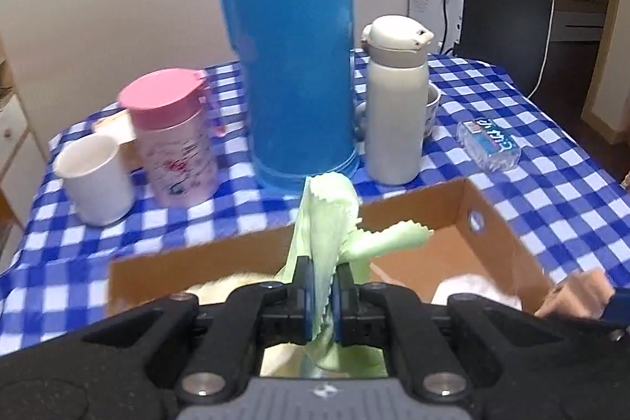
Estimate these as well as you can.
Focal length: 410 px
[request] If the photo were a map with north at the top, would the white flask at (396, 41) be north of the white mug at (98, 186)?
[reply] Yes
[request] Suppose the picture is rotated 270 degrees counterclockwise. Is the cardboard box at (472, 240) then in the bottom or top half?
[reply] Bottom
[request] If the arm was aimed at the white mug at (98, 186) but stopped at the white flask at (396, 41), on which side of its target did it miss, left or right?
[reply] Right
